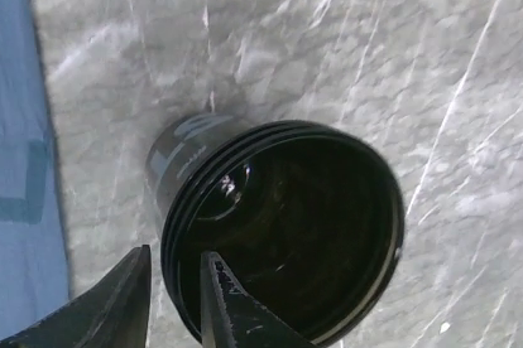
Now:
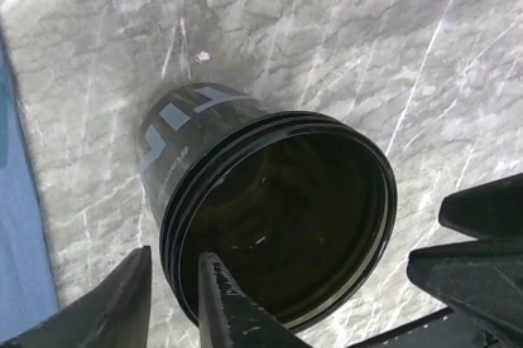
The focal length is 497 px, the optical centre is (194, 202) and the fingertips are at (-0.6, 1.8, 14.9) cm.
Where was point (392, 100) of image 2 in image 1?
[407, 175]
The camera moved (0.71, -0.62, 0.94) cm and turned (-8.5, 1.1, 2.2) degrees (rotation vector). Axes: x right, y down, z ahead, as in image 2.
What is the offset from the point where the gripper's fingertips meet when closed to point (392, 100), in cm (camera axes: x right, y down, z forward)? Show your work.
Same point in image 1: (407, 175)
Lens distortion: small
Corrected for the turn = (407, 175) rotated by (8.5, -1.1, -2.2) degrees = (397, 92)
Shift in y = 92 - 100 = -8 px, too small to triangulate
Depth ~ 29.7 cm
Right of the camera = (x - centre x) * depth / focal length = (392 - 194) * 29.7 / 497 = 11.8 cm
Down from the camera = (y - centre y) * depth / focal length = (100 - 202) * 29.7 / 497 = -6.1 cm
Offset = (right, down, depth) - fingertips = (11.8, -6.1, 29.7) - (-0.6, 1.8, 14.9) = (12.4, -7.9, 14.8) cm
Between the fingers? no
